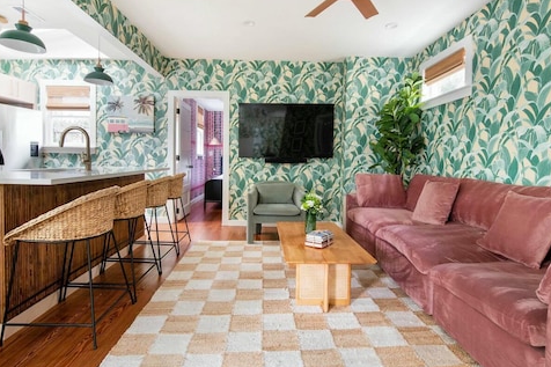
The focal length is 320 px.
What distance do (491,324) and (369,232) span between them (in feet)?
5.79

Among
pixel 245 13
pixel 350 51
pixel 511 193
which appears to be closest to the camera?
pixel 511 193

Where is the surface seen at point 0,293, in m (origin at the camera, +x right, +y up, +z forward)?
(-1.61, -0.64, 1.84)

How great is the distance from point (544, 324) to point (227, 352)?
4.81ft

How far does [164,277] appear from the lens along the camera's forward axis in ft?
9.42

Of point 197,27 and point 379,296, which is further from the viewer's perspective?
point 197,27

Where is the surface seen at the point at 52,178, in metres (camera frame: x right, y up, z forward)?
(-1.32, 0.03, 1.83)

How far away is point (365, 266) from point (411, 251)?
94cm

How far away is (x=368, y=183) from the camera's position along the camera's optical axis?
397cm

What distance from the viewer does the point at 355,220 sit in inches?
147

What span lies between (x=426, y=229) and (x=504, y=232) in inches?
25.2

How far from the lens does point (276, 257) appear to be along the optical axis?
3488mm

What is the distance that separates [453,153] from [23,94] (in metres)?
6.02

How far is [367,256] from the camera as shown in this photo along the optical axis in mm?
2337

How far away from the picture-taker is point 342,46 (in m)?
4.38

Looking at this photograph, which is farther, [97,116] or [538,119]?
[97,116]

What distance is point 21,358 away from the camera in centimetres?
171

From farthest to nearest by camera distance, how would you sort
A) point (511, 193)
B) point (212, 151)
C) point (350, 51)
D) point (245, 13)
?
point (212, 151), point (350, 51), point (245, 13), point (511, 193)

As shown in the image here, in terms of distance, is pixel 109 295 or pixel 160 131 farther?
pixel 160 131

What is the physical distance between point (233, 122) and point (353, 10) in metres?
2.48

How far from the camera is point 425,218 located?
125 inches

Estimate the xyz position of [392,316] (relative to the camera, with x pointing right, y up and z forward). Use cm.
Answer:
(81, -91, 224)

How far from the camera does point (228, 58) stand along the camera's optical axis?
4.94 m
